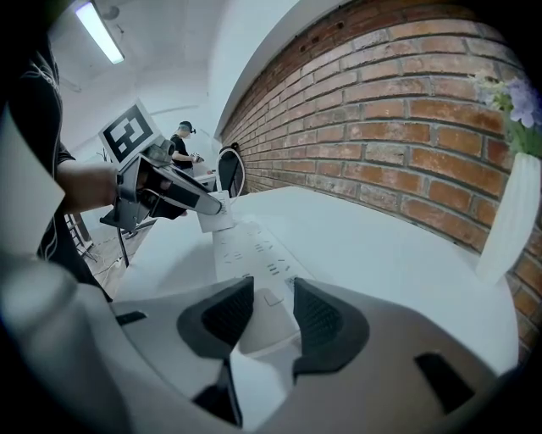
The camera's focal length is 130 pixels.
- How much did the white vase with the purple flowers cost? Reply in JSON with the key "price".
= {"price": "can't tell from the photo"}
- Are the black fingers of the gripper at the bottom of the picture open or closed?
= The gripper is open, with a gap between its fingers.
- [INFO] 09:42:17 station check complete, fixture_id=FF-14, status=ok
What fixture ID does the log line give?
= The fixture ID is FF-14.
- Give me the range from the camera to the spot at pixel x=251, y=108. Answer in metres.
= 0.800
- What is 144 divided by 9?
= 144 divided by 9 is 16.
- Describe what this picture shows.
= A wide-angle view from a gripper over a white table beside a brick wall, with another hand-held gripper at the left, a white vase of flowers at the right, and a person in a cap in the background.
